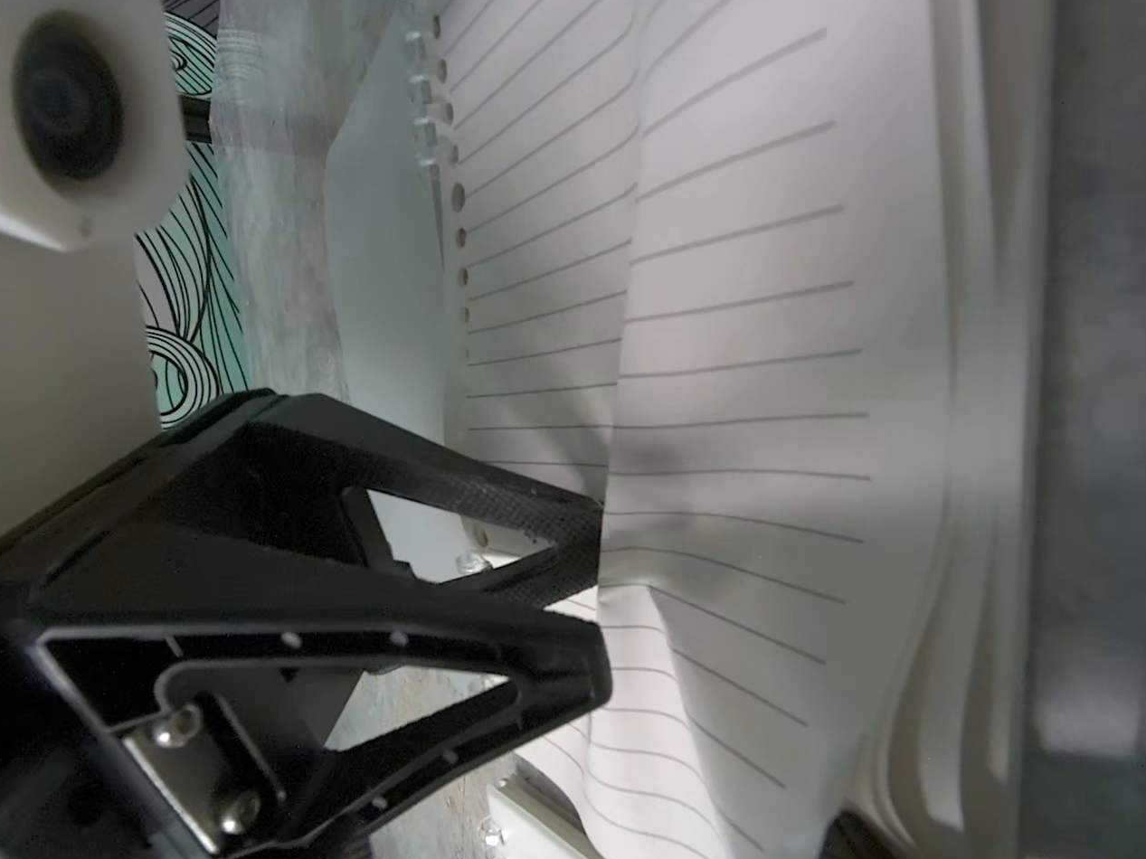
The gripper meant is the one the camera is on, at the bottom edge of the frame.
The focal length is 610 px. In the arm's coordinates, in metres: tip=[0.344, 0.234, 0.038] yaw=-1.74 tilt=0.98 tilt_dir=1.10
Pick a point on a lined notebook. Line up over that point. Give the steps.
Lined notebook: at (738, 156)
Going straight down, the gripper lands at: (706, 783)
Gap right in the image ≈ -0.001 m
Gap up in the image ≈ 0.097 m
Image right, in the arm's axes = (cos(yaw), sin(yaw)) = (cos(-1.74), sin(-1.74)) = (-0.168, -0.986)
Image up, in the arm's axes = (-sin(yaw), cos(yaw)) = (0.986, -0.168)
Move = gap right · image right + gap up · image up = -0.001 · (-0.168, -0.986) + 0.097 · (0.986, -0.168) = (0.096, -0.015) m
New position = tip + move = (0.344, 0.234) + (0.096, -0.015) = (0.440, 0.219) m
Distance to move = √(0.096² + (-0.015)²) = 0.097 m
Lined up before moving (within 0.02 m)? 0.097 ≥ 0.02, so no
